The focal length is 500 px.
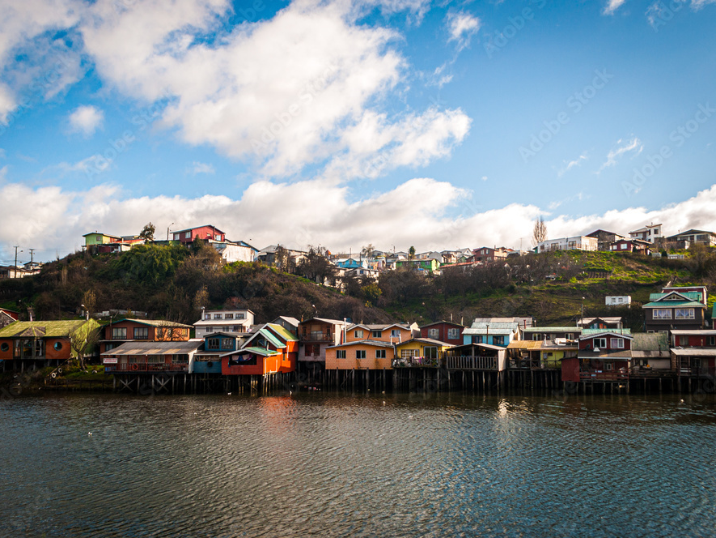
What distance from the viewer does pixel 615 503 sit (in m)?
21.8

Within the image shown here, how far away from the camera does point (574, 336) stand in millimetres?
56086

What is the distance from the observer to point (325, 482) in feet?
79.0

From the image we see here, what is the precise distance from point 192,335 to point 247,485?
50.6 m

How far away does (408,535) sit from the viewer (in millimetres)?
18805

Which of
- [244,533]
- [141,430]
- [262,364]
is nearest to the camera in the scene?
[244,533]

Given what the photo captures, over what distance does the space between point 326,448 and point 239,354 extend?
76.1 feet

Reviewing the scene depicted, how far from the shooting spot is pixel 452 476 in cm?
2500

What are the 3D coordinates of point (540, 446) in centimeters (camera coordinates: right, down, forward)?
(1063, 1042, 2964)

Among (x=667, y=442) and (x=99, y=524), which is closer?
(x=99, y=524)

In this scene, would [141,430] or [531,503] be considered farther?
[141,430]

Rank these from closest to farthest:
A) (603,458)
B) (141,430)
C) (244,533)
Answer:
(244,533) → (603,458) → (141,430)

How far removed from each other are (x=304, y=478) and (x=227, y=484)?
3.69 metres

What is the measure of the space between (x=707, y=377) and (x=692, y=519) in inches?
1253

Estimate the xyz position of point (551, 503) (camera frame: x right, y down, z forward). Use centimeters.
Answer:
(829, 1007, 2176)

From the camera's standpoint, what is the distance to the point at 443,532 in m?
19.1

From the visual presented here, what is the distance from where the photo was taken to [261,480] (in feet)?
79.5

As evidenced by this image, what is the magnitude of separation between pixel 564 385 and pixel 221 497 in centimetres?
3705

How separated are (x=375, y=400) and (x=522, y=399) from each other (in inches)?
508

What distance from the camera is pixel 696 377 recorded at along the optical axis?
46400mm

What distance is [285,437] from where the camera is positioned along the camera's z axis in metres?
32.0

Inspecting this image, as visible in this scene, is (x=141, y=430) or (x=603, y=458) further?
(x=141, y=430)

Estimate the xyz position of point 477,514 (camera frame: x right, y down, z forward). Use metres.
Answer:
(4.90, 10.07, 20.72)
